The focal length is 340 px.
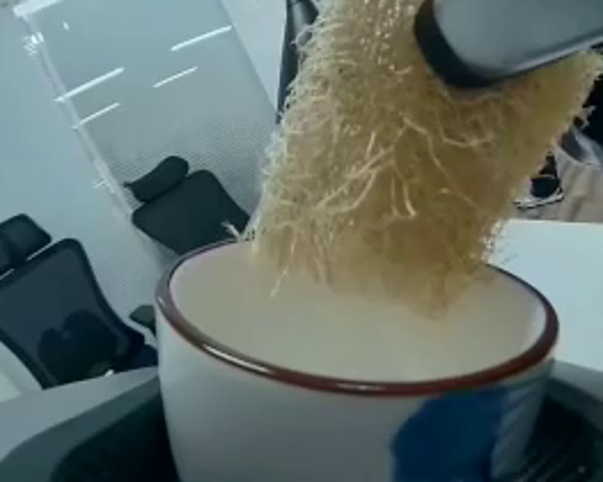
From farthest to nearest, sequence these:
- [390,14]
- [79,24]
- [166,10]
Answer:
[166,10] > [79,24] > [390,14]

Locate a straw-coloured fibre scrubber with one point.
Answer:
(402, 152)

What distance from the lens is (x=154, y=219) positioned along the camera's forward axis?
1.503 metres

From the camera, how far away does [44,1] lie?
1408 millimetres

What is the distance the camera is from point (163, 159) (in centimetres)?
187.6

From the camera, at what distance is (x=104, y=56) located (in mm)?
1629

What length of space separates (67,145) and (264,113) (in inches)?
46.03

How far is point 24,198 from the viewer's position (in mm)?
1566

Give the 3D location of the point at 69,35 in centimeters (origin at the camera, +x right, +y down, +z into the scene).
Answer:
(-129.5, -106.2, 151.9)

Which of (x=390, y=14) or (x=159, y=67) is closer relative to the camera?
(x=390, y=14)

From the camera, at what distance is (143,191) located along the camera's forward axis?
154.5cm

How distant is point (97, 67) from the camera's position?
1624 mm

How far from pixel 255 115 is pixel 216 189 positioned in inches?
24.67

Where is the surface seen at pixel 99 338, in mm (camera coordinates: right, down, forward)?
(-856, 427, 1387)

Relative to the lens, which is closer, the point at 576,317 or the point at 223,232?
the point at 576,317

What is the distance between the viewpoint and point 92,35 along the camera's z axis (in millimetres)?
1576

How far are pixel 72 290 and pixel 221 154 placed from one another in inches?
43.57

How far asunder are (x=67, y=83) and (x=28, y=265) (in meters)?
0.976
